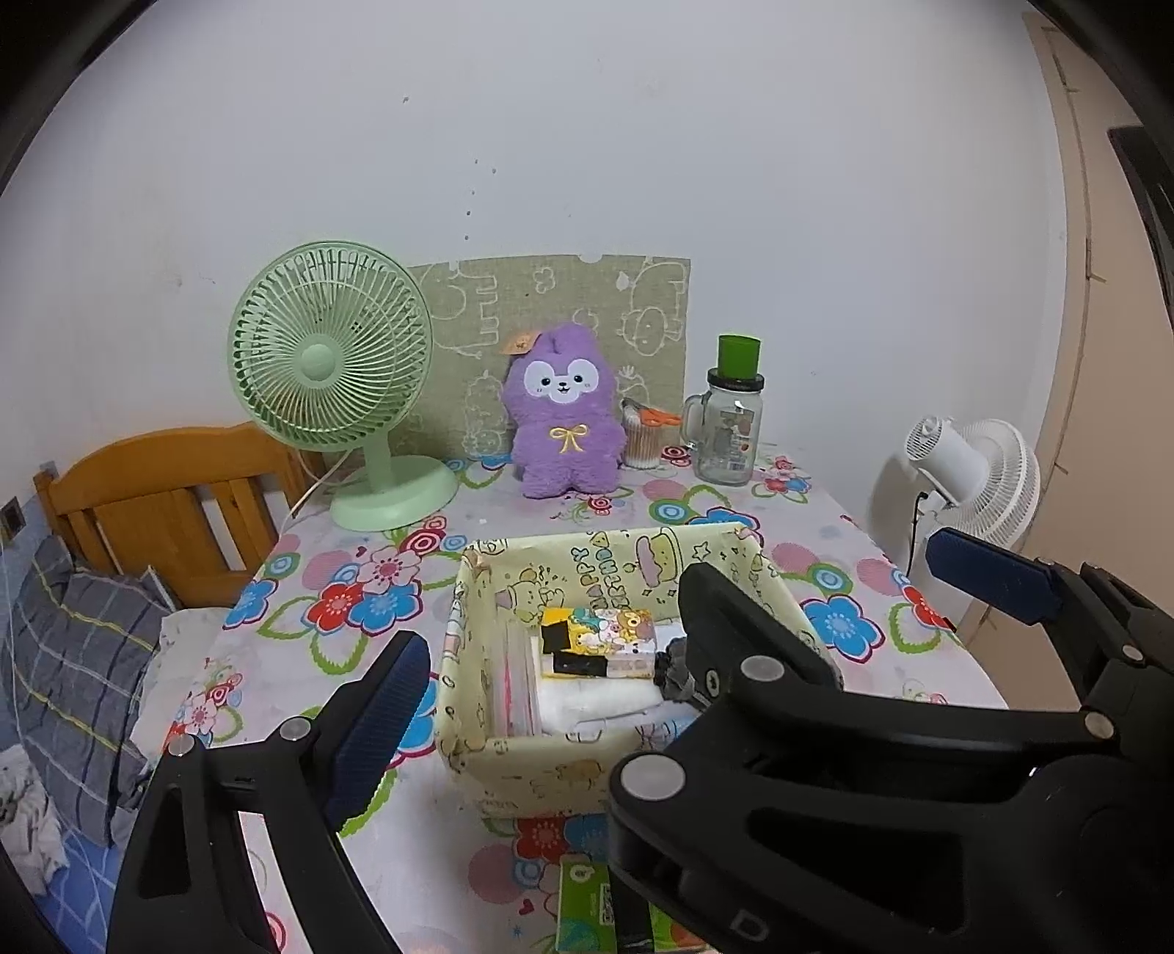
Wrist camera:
In a left-right flipped copy of this picture, which side would the green lid be on relative to the green desk fan, right or left?
a. right
b. left

b

Picture this frame reflected across its horizontal center line. On which side of the purple plush, left or right, does the green desk fan land?
a. right
b. left

b

